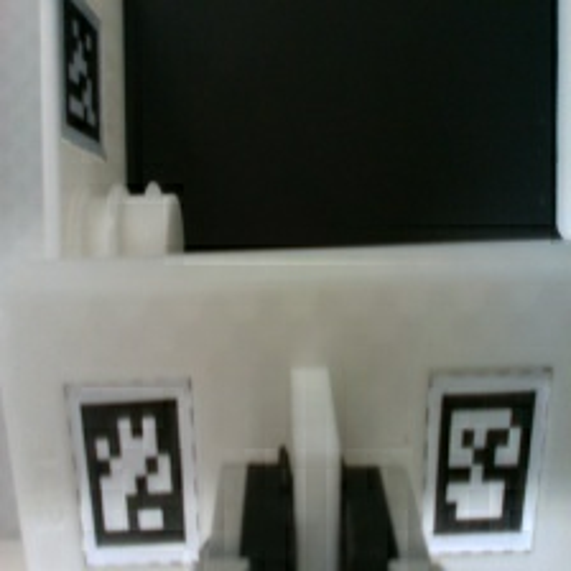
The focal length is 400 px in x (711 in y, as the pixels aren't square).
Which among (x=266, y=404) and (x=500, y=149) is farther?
(x=500, y=149)

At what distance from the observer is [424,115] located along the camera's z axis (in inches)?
5.86

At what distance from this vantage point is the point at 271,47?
5.83 inches

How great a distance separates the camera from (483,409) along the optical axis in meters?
0.079

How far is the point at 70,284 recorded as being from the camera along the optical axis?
0.075m

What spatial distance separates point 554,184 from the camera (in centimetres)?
14.9

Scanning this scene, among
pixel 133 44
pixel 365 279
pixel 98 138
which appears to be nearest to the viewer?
pixel 365 279

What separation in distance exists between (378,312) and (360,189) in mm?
77

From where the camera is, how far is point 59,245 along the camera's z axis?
106 millimetres

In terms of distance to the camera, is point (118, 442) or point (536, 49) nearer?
point (118, 442)

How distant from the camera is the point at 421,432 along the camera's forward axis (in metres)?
0.080

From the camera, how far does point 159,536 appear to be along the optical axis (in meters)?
0.083

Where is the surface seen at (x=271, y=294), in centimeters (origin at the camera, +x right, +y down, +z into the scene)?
(-0.3, 0.1, 7.5)

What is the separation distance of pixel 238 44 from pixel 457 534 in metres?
0.115

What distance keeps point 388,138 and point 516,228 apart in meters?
0.051

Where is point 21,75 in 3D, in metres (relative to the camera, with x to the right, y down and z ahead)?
(-0.098, -0.042, 0.147)

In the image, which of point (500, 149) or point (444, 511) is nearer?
point (444, 511)

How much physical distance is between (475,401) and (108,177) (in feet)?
0.377

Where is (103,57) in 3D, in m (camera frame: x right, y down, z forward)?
(-0.061, -0.041, 0.132)

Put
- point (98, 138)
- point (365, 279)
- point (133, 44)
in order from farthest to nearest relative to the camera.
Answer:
1. point (133, 44)
2. point (98, 138)
3. point (365, 279)

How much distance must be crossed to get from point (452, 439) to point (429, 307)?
0.055 feet

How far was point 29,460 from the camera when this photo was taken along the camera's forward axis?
0.260 feet

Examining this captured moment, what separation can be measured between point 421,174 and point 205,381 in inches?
4.03
